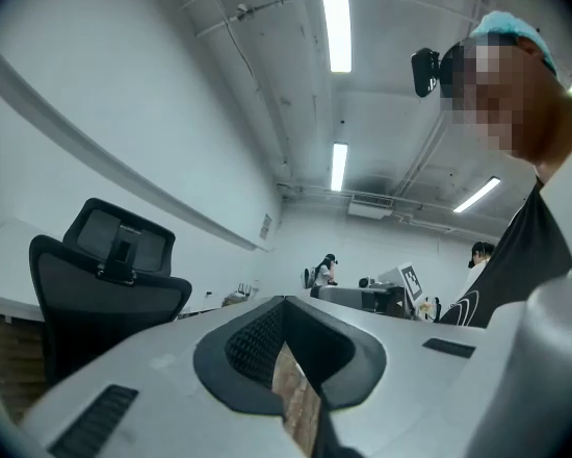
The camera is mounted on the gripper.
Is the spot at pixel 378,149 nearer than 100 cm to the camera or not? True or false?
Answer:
false
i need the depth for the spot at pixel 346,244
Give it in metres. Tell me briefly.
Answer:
The estimated depth of the spot at pixel 346,244 from the camera is 3.604 m.
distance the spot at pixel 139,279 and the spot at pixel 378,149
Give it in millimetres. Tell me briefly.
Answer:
Straight-line distance, the spot at pixel 139,279 to the spot at pixel 378,149: 3155 mm.
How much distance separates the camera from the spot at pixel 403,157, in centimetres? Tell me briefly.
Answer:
The camera sees the spot at pixel 403,157 at a depth of 225.7 cm.
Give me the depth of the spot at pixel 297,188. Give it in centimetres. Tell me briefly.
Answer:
The z-distance from the camera to the spot at pixel 297,188 is 351.4 cm.
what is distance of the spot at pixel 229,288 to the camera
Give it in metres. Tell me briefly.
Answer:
Measured from the camera, the spot at pixel 229,288 is 2.698 m away.
